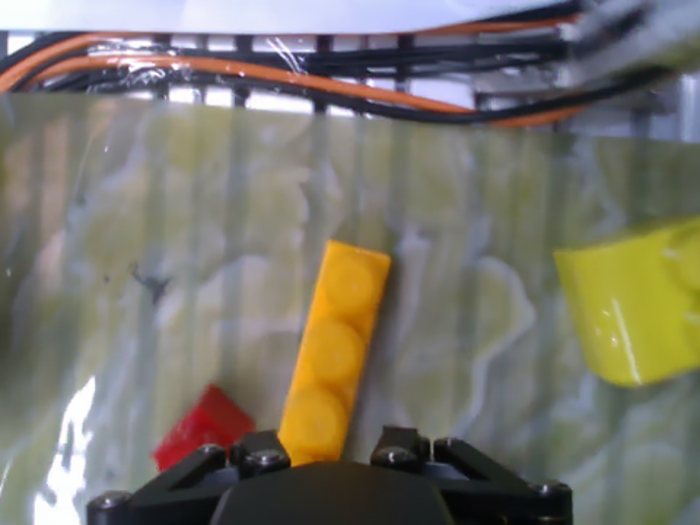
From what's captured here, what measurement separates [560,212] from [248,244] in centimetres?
15.7

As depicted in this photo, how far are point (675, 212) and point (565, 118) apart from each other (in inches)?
2.84

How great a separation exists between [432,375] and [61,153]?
0.693 feet

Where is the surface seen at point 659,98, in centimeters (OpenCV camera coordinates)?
(15.1, -8.0, 32.5)

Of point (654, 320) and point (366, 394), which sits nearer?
point (654, 320)

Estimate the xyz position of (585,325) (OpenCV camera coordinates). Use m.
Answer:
(0.113, 0.031, 0.320)

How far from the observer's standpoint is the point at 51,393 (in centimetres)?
32.8

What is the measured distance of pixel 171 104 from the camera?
1.052ft

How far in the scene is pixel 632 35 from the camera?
233 mm

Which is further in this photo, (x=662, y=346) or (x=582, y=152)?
(x=582, y=152)

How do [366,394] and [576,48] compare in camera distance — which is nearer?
[576,48]

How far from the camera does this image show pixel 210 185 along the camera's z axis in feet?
1.066

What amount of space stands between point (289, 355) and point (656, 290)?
0.571 ft

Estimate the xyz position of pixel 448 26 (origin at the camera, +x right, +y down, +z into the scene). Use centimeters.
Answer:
(4.7, -11.2, 31.4)

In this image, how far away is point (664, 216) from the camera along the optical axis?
0.331 m

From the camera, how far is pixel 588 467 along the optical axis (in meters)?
0.339

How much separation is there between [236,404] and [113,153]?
138 mm

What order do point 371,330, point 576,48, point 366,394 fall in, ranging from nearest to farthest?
point 576,48
point 371,330
point 366,394

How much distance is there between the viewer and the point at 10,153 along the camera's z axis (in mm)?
279

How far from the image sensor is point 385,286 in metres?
0.331

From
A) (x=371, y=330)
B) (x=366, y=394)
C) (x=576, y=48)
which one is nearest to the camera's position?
(x=576, y=48)

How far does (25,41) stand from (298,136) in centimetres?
13.9

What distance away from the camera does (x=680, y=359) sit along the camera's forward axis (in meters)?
0.297
